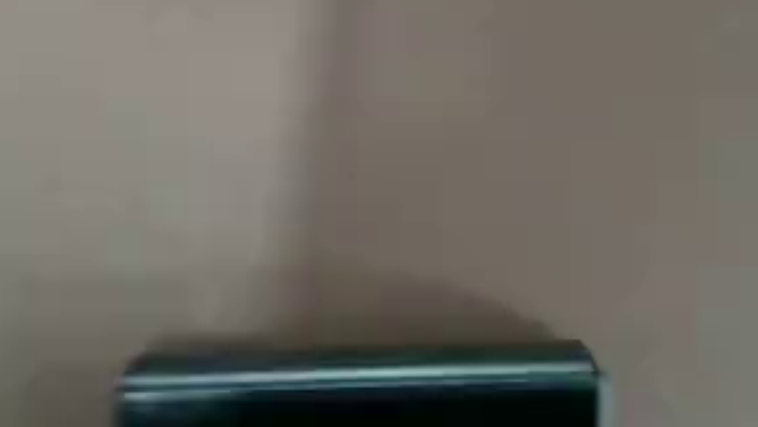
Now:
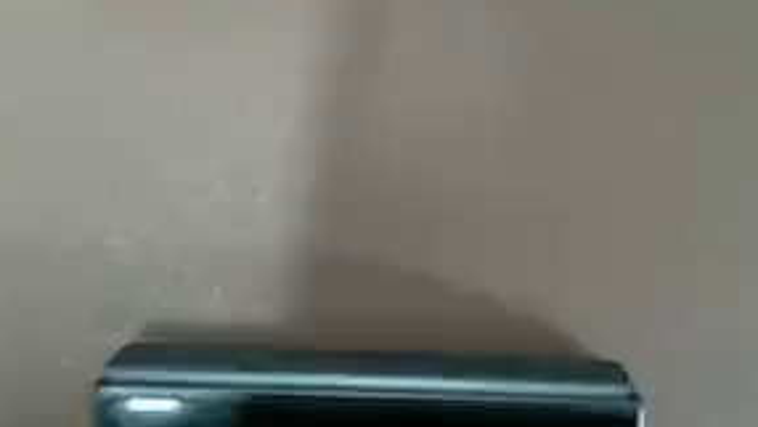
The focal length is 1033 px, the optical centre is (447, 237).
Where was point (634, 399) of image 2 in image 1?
[597, 374]
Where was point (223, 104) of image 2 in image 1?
[216, 111]
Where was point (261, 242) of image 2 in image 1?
[252, 240]
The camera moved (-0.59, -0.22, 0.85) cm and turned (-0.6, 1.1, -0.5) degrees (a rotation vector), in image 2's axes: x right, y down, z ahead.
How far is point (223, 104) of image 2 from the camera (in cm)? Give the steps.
Same point in image 1: (216, 111)
Lens distortion: small
With the camera's turn undone = (216, 111) rotated by (0.6, -1.1, 0.5) degrees = (196, 97)
Shift in x = 196 - 223 = -27 px
Pixels from centre = 196 - 447 = -251 px
Depth = (focal length * move right - pixels from centre * move ahead) / shift = (1033 * (-0.59) - (-251) * 0.85) / (-27) = (-609.47 - (-213.35)) / (-27) = -396.12 / (-27) = 14.7 cm
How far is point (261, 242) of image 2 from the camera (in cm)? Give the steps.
Same point in image 1: (252, 240)
Lens distortion: small
With the camera's turn undone = (252, 240) rotated by (0.6, -1.1, 0.5) degrees = (231, 227)
Shift in x = 231 - 261 = -30 px
Pixels from centre = 231 - 447 = -216 px
Depth = (focal length * move right - pixels from centre * move ahead) / shift = (1033 * (-0.59) - (-216) * 0.85) / (-30) = (-609.47 - (-183.6)) / (-30) = -425.87 / (-30) = 14.2 cm
